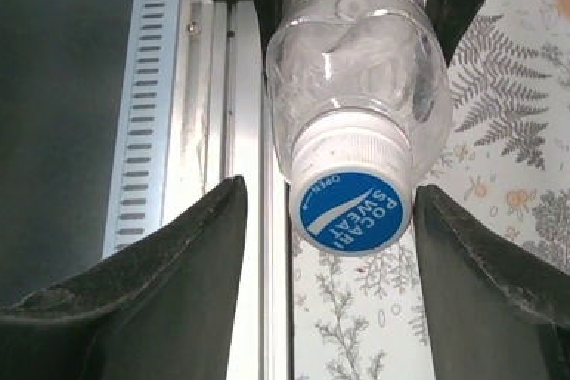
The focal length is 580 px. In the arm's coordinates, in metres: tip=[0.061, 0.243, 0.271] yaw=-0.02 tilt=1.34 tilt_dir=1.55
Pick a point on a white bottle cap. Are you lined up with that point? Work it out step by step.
White bottle cap: pixel (352, 163)
Where the gripper would land if lowered straight down: (329, 195)
Gap right in the picture ≈ 0.005 m
Gap up in the picture ≈ 0.001 m
Picture right, in the arm's axes = (cos(yaw), sin(yaw)) = (cos(-0.02), sin(-0.02)) = (1.000, -0.020)
Picture up, in the arm's axes = (-sin(yaw), cos(yaw)) = (0.020, 1.000)
Move = gap right × picture right + gap up × picture up = 0.005 × (1.000, -0.020) + 0.001 × (0.020, 1.000) = (0.005, 0.001) m
New position = tip + move = (0.061, 0.243) + (0.005, 0.001) = (0.066, 0.244) m
Distance to move = √(0.005² + 0.001²) = 0.005 m
Lined up (within 0.02 m)? 0.005 < 0.02, so yes
